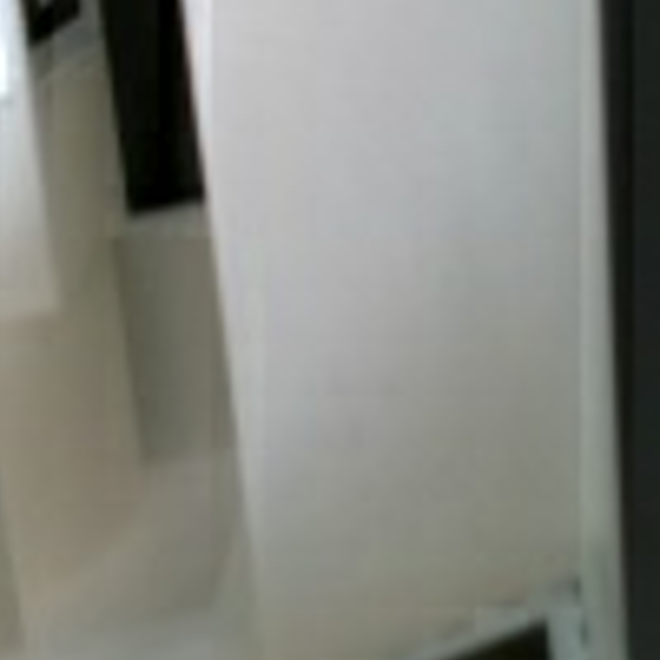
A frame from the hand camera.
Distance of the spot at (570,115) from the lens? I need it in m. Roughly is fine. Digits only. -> 0.07
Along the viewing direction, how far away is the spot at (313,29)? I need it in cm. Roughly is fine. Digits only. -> 7
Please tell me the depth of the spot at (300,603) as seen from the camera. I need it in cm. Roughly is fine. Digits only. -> 8
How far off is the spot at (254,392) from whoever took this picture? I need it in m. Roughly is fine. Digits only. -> 0.08
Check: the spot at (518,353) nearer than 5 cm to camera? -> No
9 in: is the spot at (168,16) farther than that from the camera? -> No
